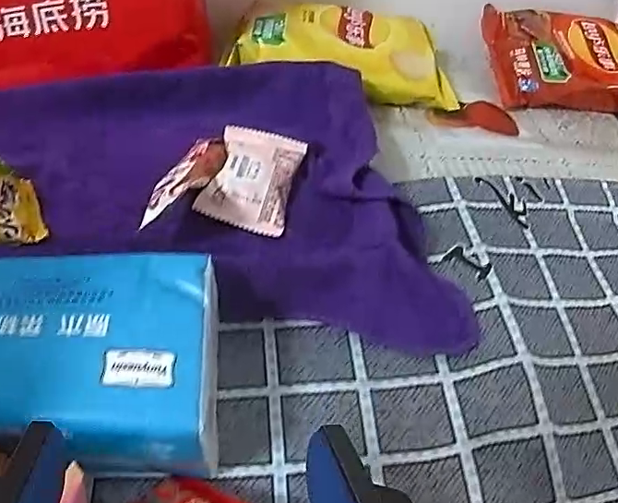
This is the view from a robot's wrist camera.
The z-distance from the camera to the spot at (17, 73) is 39.7cm.
Taking the spot at (386, 466) as the reference, the spot at (224, 293) is farther away by 3.9cm.
The camera is separated from the spot at (31, 171) by 36.7cm.
The estimated depth of the spot at (551, 46) from the camera is 47.5cm.
The spot at (461, 192) lies at roughly 36.3cm from the camera.
From where the picture was taken, the spot at (82, 418) is about 18.7cm away.
